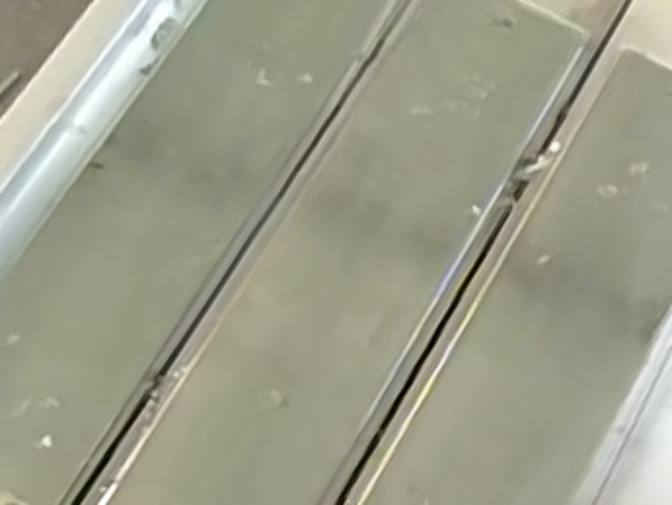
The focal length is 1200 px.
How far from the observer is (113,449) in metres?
0.38

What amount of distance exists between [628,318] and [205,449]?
14.9 centimetres

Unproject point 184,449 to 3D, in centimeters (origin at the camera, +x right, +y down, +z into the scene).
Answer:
(-4.8, 6.3, 37.9)

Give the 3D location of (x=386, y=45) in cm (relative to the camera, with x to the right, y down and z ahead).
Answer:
(1.9, -7.5, 43.9)

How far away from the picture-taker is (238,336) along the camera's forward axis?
0.39m

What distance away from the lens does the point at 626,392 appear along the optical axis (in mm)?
392

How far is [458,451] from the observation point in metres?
0.38

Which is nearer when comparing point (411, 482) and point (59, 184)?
point (411, 482)

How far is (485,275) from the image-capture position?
15.89 inches

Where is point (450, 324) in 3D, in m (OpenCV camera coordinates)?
(0.039, 0.024, 0.399)

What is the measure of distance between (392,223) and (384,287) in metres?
0.02

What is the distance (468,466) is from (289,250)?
3.69 inches

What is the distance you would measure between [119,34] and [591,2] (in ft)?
0.57

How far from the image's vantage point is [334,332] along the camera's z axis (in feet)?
1.30

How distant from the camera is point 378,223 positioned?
41.0 cm

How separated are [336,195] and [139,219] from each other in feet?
0.22

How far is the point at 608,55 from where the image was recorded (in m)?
0.44

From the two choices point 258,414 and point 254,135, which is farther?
point 254,135

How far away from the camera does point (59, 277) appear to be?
0.40 meters

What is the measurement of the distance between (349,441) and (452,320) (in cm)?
5.4
